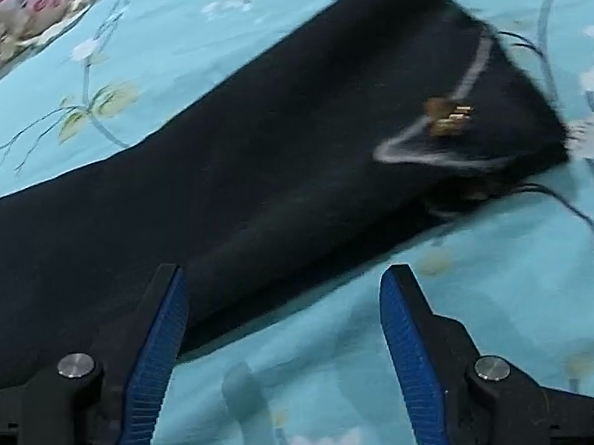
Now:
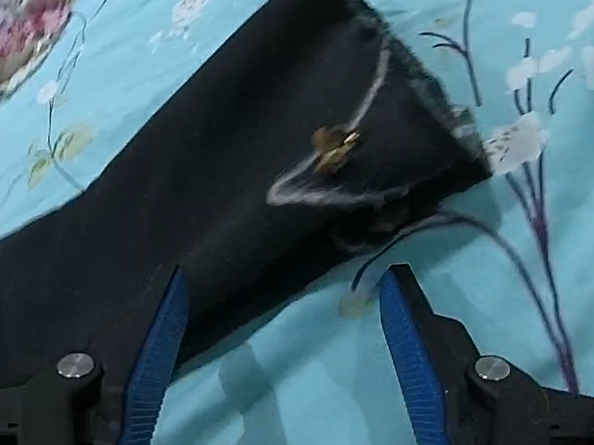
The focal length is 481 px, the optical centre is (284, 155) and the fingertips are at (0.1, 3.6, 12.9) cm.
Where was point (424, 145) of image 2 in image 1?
[528, 123]
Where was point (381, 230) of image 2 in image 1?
[474, 198]
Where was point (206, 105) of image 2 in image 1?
[293, 72]
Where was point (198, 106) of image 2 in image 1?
[284, 73]
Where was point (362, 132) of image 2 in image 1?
[472, 105]
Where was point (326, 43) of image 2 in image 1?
[416, 30]
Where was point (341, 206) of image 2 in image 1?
[456, 168]
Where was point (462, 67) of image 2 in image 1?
[539, 66]
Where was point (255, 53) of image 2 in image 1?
[352, 26]
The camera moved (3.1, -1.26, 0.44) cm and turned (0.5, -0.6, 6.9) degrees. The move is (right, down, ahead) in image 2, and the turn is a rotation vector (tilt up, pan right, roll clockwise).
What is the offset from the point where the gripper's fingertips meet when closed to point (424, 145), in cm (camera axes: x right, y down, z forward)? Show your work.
In image 1: (528, 123)
Lens distortion: too large to triangulate
Estimated depth ≈ 11.2 cm
Right of the camera = (x − centre x) × depth / focal length = (424 − 284) × 11.2 / 481 = 3.3 cm
Down from the camera = (y − centre y) × depth / focal length = (145 − 155) × 11.2 / 481 = -0.2 cm
Offset = (right, down, depth) − fingertips = (3.3, -0.2, 11.2) − (0.1, 3.6, 12.9) = (3.2, -3.8, -1.7) cm
If I closed now, would that point be between the fingertips? no
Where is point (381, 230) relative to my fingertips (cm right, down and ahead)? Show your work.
In image 1: (474, 198)
Lens distortion: too large to triangulate
Estimated depth ≈ 12.8 cm
Right of the camera = (x − centre x) × depth / focal length = (381 − 284) × 12.8 / 481 = 2.6 cm
Down from the camera = (y − centre y) × depth / focal length = (230 − 155) × 12.8 / 481 = 2.0 cm
Offset = (right, down, depth) − fingertips = (2.6, 2.0, 12.8) − (0.1, 3.6, 12.9) = (2.5, -1.6, -0.1) cm
If I closed now, would that point be between the fingertips? maybe
